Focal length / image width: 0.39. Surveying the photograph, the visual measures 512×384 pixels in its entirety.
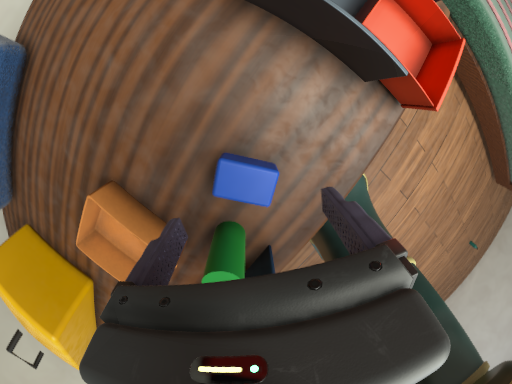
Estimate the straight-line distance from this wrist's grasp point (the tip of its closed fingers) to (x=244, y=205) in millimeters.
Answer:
202

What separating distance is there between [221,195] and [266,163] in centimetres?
8.4

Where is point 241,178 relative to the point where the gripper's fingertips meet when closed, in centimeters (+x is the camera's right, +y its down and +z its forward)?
(-1.6, -3.6, 12.9)

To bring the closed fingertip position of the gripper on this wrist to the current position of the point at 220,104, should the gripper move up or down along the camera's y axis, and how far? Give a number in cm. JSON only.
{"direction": "up", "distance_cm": 15.2}

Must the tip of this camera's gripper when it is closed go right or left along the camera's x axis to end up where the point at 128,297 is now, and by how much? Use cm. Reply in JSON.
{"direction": "left", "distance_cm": 4.6}

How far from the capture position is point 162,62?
0.827 feet

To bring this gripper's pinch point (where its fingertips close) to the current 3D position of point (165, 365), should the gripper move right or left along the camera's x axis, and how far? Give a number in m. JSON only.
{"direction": "left", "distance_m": 0.019}

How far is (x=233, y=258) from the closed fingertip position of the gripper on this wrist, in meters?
0.15

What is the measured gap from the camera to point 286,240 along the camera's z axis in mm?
385

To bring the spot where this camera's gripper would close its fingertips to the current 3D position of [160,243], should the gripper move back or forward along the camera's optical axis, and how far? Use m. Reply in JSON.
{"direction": "back", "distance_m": 0.032}

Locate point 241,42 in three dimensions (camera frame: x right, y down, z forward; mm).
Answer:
(-22, -229, 247)

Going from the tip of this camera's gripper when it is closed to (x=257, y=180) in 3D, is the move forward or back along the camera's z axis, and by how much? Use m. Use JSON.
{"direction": "forward", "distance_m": 0.131}

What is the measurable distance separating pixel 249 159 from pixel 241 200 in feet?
0.21

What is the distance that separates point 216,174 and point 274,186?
85mm

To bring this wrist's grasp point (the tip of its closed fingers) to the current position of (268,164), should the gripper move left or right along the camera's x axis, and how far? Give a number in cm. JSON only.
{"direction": "right", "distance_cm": 2.3}

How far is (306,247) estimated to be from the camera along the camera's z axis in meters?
1.36

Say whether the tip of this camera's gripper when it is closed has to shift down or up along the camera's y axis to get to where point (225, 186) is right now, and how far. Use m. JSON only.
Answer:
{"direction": "up", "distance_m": 0.025}

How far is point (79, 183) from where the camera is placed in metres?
0.32

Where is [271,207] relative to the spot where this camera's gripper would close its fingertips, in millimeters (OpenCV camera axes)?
(32, 10, 204)

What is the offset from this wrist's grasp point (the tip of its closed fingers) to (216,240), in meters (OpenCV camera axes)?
(-0.060, 0.061, 0.163)
